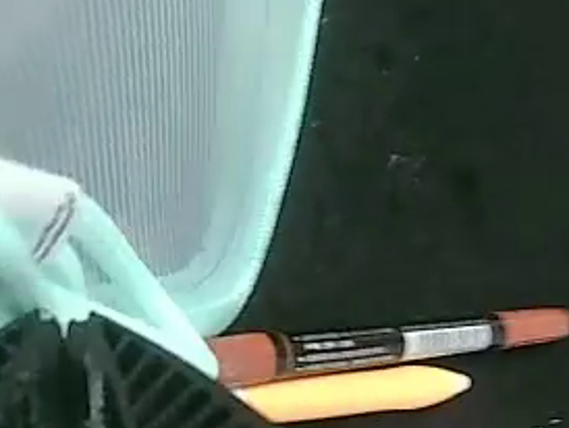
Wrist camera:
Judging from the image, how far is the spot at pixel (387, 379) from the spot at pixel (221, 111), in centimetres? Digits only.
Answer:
8.1
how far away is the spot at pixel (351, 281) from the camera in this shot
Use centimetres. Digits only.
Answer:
25.5
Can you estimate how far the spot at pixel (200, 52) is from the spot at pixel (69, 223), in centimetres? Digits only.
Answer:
10.1
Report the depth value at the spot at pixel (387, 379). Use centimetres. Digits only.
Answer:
25.0
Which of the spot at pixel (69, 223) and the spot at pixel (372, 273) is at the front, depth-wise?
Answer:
spot at pixel (69, 223)
